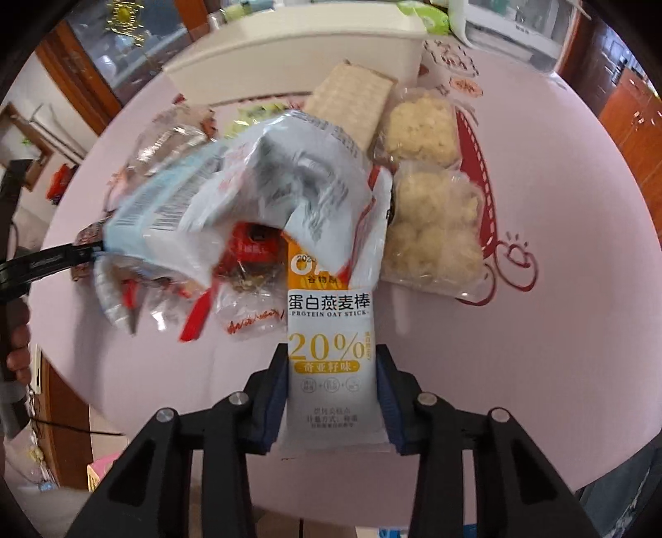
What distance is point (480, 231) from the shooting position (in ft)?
0.524

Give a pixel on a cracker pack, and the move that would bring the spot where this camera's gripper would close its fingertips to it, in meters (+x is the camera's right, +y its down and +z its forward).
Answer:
(352, 99), offset (0.015, -0.180, 0.028)

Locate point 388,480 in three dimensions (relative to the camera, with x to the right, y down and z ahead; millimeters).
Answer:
(34, 118, 117)

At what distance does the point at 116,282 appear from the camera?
139 millimetres

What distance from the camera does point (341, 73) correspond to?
163 millimetres

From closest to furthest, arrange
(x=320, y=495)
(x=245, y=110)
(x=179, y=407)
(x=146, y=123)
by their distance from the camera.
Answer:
(x=320, y=495)
(x=179, y=407)
(x=245, y=110)
(x=146, y=123)

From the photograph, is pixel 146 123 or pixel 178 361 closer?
pixel 178 361

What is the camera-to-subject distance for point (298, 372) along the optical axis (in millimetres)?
101

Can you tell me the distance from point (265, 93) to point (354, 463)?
0.366 metres

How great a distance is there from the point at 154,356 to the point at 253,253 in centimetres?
12.0

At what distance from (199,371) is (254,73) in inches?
11.86

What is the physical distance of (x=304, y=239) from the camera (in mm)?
92

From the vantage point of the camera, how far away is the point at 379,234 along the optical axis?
0.105 m

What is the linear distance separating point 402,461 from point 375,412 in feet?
0.191

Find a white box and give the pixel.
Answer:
(298,50)

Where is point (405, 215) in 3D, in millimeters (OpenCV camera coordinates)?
(43, -41, 141)

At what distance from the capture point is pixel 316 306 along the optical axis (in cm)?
10.5

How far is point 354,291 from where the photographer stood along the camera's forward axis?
0.345 feet

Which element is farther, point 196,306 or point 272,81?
point 272,81
